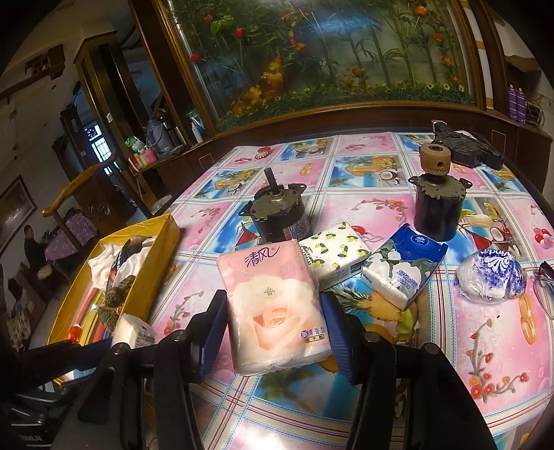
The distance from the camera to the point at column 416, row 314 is 13.9 cm.
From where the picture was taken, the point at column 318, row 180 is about 35.2 cm away.
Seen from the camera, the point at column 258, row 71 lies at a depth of 100.4 cm.
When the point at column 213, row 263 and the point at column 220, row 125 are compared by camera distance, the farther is the point at column 220, row 125.
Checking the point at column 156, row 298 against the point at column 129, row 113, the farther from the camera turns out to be the point at column 129, row 113.
